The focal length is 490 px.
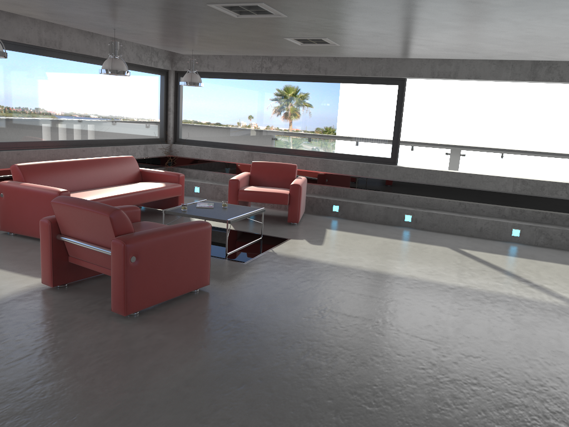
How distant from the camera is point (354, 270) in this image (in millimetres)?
5698

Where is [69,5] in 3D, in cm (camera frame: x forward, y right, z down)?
(495, -216, -209)

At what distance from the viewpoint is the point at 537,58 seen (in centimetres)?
639

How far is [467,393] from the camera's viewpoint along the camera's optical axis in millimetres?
3211

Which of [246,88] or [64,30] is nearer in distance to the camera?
[64,30]

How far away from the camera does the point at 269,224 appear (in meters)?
7.77

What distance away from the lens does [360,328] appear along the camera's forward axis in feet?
13.5

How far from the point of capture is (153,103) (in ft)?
32.4

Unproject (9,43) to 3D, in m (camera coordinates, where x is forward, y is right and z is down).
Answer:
(6.76, -3.78, -2.34)

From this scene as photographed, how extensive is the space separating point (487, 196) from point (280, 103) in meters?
4.08

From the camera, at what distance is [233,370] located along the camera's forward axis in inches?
131

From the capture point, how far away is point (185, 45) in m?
7.48

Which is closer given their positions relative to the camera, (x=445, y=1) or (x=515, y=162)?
(x=445, y=1)

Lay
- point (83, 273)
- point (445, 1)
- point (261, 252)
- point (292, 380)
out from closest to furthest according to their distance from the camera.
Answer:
point (292, 380) < point (445, 1) < point (83, 273) < point (261, 252)

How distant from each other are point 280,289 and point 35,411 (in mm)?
2572

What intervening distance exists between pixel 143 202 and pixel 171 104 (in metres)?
3.73

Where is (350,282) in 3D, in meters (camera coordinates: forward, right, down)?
(5.27, 0.70, 0.73)

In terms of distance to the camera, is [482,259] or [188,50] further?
[188,50]

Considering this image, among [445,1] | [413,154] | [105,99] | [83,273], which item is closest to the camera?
[445,1]

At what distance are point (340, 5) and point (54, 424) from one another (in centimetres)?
368

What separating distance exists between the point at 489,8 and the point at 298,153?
18.6ft

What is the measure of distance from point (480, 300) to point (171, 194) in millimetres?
4782

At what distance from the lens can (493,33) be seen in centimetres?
495
